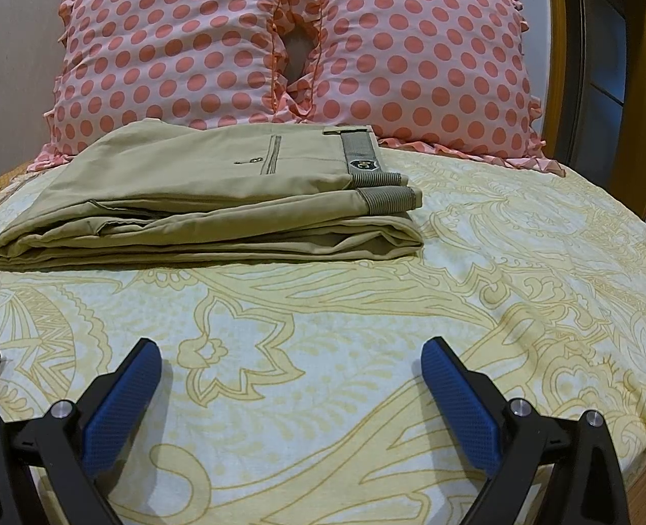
Operator: Tell me the distance from the viewpoint to pixel (x=144, y=111). Answer in millimetres.
Robot: 363
Operator: How far into the scene is pixel (x=90, y=378), counting from the camera? Answer in millimetres.
Robot: 91
Operator: Which of pixel (x=178, y=399) and pixel (x=492, y=85) is the camera farther from?
Robot: pixel (x=492, y=85)
Operator: What's the distance from my viewpoint to pixel (x=435, y=68)? Answer in millimetres.
Robot: 356
Operator: What's the range from the camera to pixel (x=463, y=42)? Answer in millimetres.
Robot: 344
Operator: Please report the distance between the lens and pixel (x=282, y=430). Answer in millimetres.
Robot: 91
Operator: Taking depth into account, what's the distance between pixel (x=90, y=378) and pixel (x=492, y=85)? Answer in millimetres.
Robot: 543
